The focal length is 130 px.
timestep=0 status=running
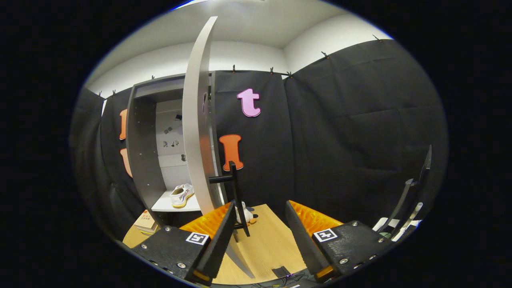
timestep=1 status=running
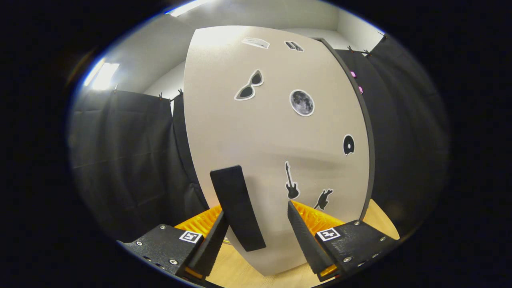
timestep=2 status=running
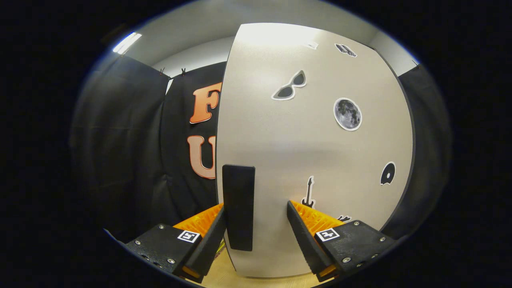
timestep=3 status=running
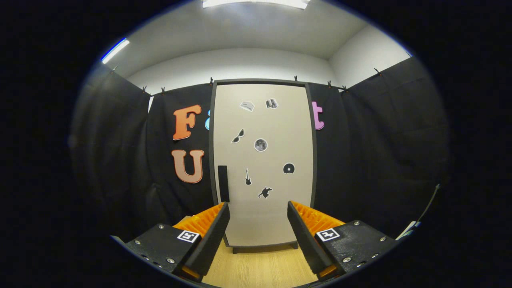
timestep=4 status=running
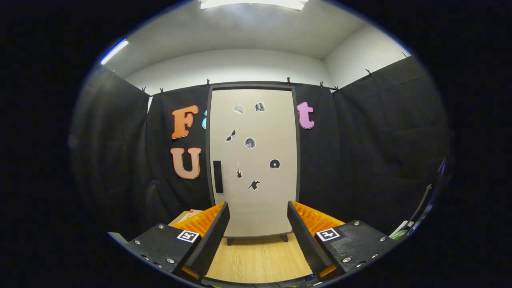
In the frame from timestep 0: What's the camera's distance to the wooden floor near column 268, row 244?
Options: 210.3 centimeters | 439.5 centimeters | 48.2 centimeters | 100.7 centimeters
48.2 centimeters

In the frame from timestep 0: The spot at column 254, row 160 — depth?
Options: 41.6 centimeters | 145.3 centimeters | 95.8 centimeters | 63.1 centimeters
95.8 centimeters

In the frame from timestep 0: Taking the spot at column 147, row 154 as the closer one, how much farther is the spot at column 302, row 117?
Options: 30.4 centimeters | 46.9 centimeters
46.9 centimeters

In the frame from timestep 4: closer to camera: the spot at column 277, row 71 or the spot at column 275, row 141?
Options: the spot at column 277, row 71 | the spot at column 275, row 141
the spot at column 275, row 141

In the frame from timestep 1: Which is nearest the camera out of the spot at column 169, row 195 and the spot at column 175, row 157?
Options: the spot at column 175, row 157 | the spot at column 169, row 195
the spot at column 169, row 195

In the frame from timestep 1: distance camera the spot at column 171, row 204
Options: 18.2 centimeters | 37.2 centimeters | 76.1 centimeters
76.1 centimeters

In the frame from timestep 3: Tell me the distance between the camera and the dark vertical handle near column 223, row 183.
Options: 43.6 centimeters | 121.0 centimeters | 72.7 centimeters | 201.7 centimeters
43.6 centimeters

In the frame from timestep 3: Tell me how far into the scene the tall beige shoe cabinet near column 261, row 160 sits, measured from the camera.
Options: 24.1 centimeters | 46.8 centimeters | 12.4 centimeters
46.8 centimeters

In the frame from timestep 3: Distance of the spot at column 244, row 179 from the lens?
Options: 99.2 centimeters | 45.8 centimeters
45.8 centimeters

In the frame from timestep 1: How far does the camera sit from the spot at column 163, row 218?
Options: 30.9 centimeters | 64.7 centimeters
64.7 centimeters

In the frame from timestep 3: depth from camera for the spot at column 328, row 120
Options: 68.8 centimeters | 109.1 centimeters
109.1 centimeters

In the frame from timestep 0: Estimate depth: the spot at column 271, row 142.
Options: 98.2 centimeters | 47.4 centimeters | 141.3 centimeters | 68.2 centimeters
98.2 centimeters

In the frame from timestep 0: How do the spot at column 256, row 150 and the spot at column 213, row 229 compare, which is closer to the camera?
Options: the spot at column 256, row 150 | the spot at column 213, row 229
the spot at column 213, row 229

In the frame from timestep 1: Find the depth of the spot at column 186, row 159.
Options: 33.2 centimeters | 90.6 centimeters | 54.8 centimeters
90.6 centimeters

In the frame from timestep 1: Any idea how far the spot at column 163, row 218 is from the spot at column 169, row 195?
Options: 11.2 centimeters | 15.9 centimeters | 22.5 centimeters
22.5 centimeters

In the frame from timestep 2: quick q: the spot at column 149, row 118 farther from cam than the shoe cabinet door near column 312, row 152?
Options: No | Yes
Yes

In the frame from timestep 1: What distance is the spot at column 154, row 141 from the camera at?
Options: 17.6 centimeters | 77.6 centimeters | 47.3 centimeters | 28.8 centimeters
77.6 centimeters

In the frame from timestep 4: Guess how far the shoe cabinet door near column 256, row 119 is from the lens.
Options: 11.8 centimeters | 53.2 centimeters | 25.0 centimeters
53.2 centimeters

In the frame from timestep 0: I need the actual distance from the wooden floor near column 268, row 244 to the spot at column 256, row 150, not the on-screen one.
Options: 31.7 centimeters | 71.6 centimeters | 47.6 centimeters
71.6 centimeters

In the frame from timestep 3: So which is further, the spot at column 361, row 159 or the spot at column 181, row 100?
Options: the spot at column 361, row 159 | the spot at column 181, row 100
the spot at column 181, row 100

